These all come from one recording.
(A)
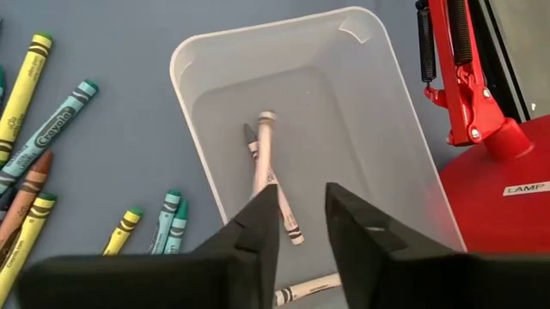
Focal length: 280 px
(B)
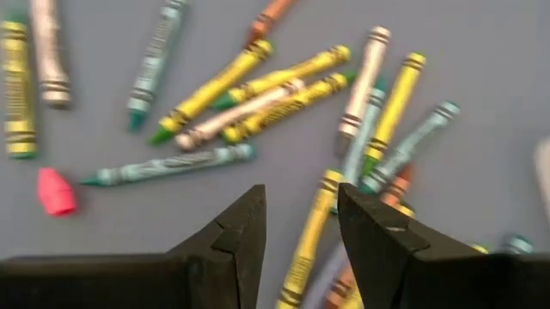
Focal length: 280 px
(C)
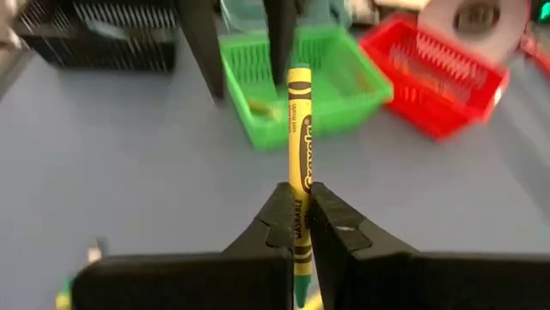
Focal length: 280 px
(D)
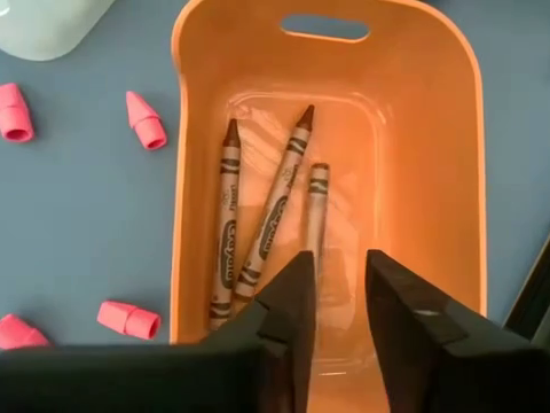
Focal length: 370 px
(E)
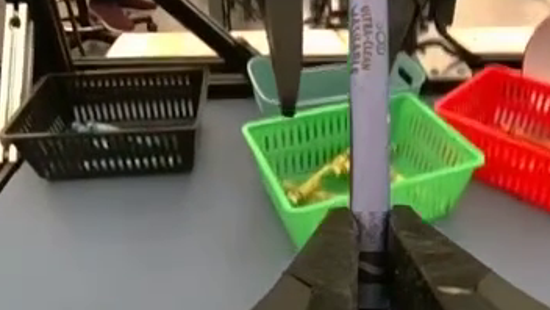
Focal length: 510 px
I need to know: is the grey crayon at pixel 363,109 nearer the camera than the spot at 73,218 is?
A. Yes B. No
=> A
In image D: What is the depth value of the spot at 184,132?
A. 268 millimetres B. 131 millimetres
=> B
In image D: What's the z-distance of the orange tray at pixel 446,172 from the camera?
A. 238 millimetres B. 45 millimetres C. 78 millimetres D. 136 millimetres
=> D
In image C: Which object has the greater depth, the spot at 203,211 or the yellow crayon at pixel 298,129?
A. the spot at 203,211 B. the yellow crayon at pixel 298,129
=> A
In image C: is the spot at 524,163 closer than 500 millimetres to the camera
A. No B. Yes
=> B
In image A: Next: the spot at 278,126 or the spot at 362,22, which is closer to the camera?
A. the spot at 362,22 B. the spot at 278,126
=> A
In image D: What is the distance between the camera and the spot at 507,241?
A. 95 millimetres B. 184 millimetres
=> B
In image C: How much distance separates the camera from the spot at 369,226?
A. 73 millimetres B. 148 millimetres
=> A
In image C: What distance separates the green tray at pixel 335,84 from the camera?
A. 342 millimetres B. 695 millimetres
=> A
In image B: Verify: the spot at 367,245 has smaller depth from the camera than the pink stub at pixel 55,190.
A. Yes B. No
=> A
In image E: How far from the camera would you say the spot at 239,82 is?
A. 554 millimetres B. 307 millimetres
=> A
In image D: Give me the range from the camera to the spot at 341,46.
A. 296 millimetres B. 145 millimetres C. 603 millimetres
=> B
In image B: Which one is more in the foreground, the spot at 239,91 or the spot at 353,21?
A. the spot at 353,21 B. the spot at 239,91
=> B
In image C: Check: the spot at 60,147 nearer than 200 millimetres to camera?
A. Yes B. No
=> B
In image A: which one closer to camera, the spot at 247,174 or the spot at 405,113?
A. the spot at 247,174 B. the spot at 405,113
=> B
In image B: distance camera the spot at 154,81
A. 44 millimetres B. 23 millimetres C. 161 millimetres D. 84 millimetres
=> C
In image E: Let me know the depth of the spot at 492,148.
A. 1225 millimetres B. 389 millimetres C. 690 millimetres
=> B
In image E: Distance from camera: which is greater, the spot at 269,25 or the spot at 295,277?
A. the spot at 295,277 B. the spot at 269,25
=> B
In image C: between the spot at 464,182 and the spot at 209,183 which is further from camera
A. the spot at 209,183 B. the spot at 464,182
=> B
